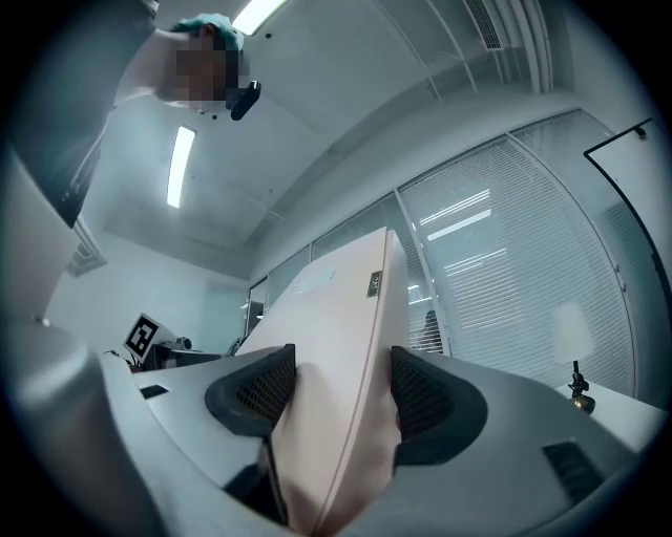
Next: the point at 218,270 or the point at 359,180, which is closer to the camera? In the comparison between the point at 218,270 and the point at 359,180, the closer to the camera is the point at 359,180.
Next: the point at 448,313 or the point at 330,158, which is closer to the camera? In the comparison between the point at 448,313 and the point at 330,158, the closer to the camera is the point at 448,313.
From the camera, how far is the point at 264,177? Round it. Measured from the camera, the point at 264,177 is 2.0 meters away.
If I'm looking through this camera, how far away is the point at 217,344? Round it. Seen from the camera, the point at 217,344 lies at a depth of 2.1 meters.
depth from camera for the point at 237,199
Round it. The point at 237,199 sits 2.3 meters from the camera.
Please compute the straight-line distance between the point at 217,344 and the point at 448,313. Round it. Going straight from the point at 217,344 to the point at 448,313 covers 3.1 meters.
